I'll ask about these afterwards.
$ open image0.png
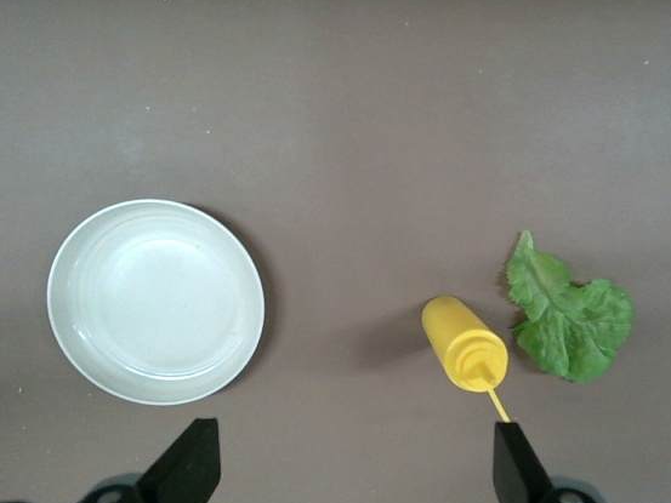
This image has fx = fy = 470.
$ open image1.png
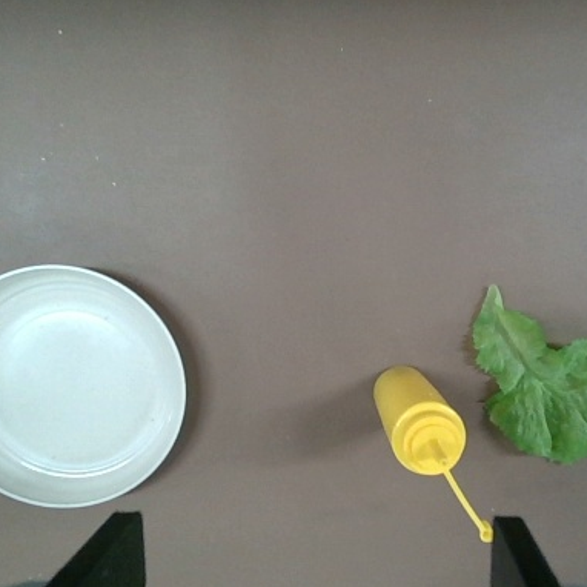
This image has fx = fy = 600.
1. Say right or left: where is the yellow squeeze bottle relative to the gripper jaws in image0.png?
right
